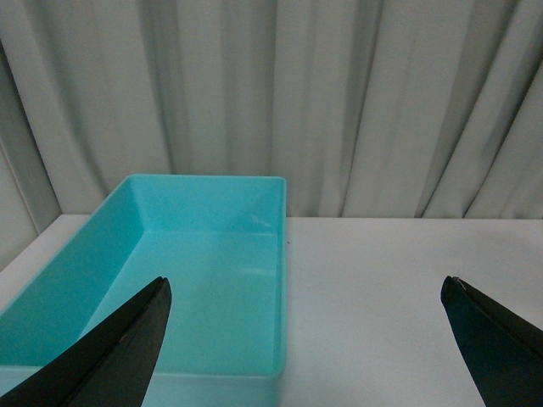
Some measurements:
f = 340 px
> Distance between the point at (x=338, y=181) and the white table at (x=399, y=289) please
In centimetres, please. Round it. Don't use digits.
twenty centimetres
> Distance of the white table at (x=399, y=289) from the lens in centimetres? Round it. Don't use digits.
forty-six centimetres
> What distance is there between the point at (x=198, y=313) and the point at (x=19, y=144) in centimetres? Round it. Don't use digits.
thirty-eight centimetres
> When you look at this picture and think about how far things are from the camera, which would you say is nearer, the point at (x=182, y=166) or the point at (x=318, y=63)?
the point at (x=318, y=63)
